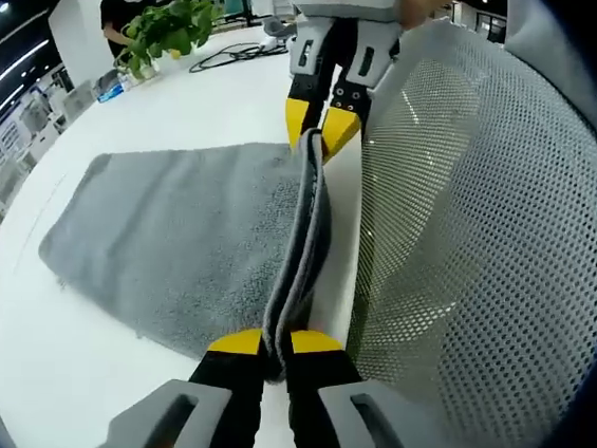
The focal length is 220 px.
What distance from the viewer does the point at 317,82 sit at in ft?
0.489

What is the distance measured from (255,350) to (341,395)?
4.4 centimetres

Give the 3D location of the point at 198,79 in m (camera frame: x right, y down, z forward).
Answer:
(-0.243, -0.360, 0.431)

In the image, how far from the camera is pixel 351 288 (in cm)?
14.4

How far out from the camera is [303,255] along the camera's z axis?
12.2 centimetres

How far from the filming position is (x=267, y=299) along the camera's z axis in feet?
0.423

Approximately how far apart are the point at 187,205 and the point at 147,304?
9.2 centimetres

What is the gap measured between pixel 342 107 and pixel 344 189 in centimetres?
7.5

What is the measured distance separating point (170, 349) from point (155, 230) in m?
0.101

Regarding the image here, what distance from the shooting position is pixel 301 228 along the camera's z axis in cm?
12.7

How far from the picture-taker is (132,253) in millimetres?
156

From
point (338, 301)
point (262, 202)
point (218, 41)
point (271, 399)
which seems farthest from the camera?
point (218, 41)

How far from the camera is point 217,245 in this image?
0.156 m

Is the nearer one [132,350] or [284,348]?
[284,348]

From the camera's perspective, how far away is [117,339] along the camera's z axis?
0.122 m

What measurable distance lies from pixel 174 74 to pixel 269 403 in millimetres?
820

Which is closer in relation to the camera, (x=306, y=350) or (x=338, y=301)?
(x=306, y=350)

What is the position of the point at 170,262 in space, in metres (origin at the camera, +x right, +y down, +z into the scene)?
(-0.097, 0.029, 0.150)

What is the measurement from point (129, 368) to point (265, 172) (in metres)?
0.205

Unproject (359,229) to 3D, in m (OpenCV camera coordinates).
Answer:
(0.048, 0.004, 0.172)

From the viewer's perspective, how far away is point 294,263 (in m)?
0.119

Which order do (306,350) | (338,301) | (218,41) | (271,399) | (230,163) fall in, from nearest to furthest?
(306,350) < (271,399) < (338,301) < (230,163) < (218,41)

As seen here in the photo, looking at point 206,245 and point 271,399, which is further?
point 206,245
